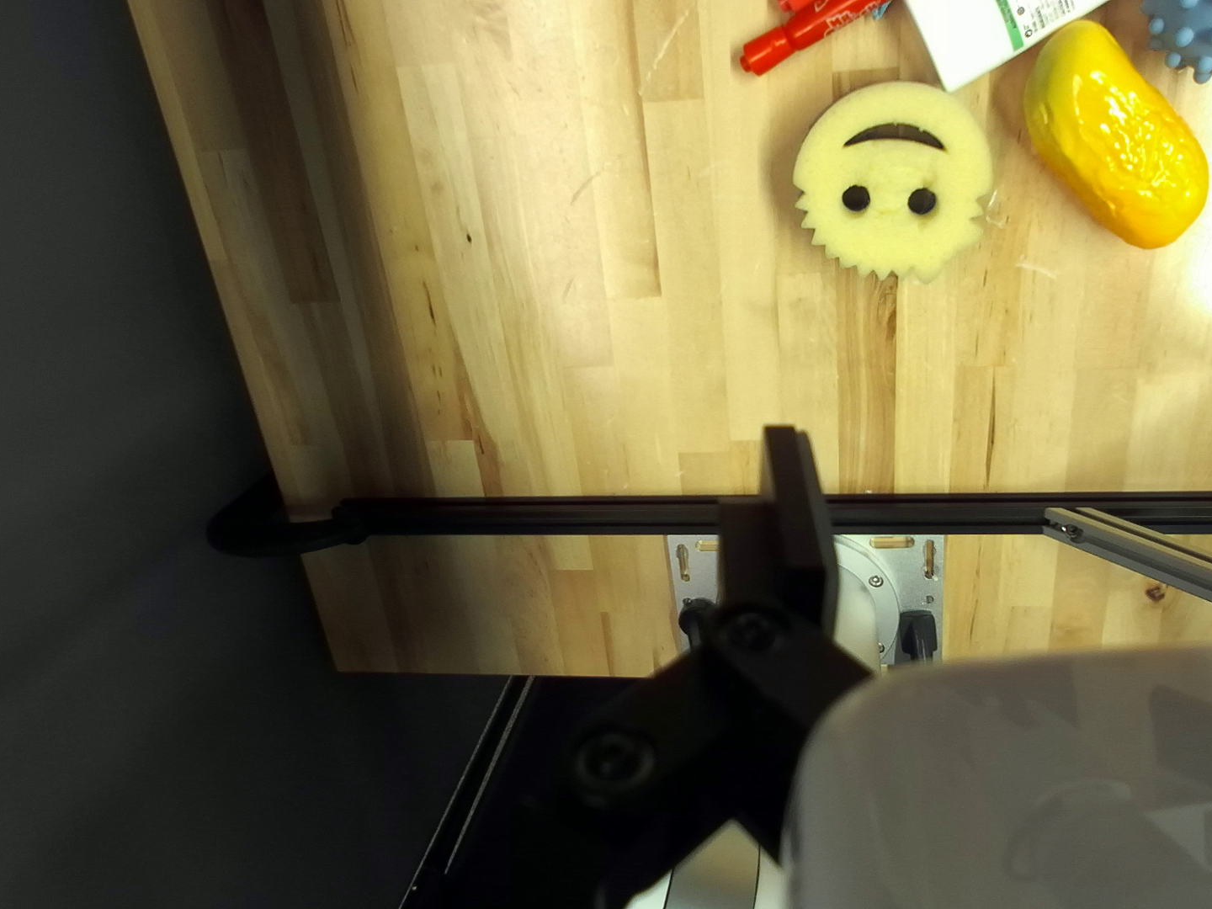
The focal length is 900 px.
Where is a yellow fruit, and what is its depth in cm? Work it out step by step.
Location: (1118, 140)
Edges: (1039, 53), (1187, 227)
Apparent span = sqrt((1187 - 1039)**2 + (227 - 53)**2) = 228 px
Actual span ~ 11.4 cm
Distance from the camera = focal length * actual span / apparent span = 900 * 11.4 / 228 = 45.0 cm
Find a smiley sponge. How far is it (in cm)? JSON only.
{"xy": [896, 178], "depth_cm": 47.0}
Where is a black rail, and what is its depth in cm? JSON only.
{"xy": [544, 517], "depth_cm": 61.5}
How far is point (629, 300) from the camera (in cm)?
55.5
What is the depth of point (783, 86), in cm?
48.9
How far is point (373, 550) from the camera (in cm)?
66.6
